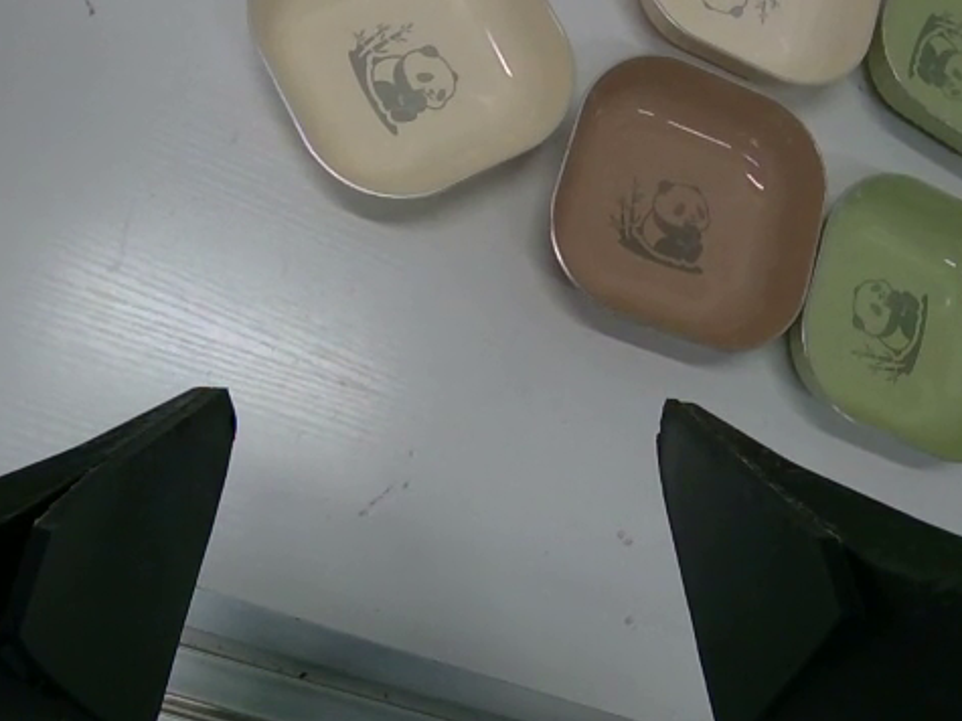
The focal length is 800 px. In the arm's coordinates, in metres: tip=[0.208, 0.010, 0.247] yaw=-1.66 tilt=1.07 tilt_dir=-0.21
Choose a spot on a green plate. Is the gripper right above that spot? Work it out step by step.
Green plate: pixel (914, 337)
Spot straight below the gripper: (346, 443)
Error right in the picture ≈ 0.322 m
Error up in the picture ≈ 0.066 m
Picture right, in the arm's axes = (cos(yaw), sin(yaw)) = (cos(-1.66), sin(-1.66)) = (-0.089, -0.996)
Picture up, in the arm's axes = (-sin(yaw), cos(yaw)) = (0.996, -0.089)
Move = error right · picture right + error up · picture up = 0.322 · (-0.089, -0.996) + 0.066 · (0.996, -0.089) = (0.037, -0.327) m
Goal = tip + move = (0.208, 0.010) + (0.037, -0.327) = (0.245, -0.317) m
Distance to move = √(0.037² + (-0.327)²) = 0.329 m
Lined up (within 0.02 m)? 0.329 ≥ 0.02, so no
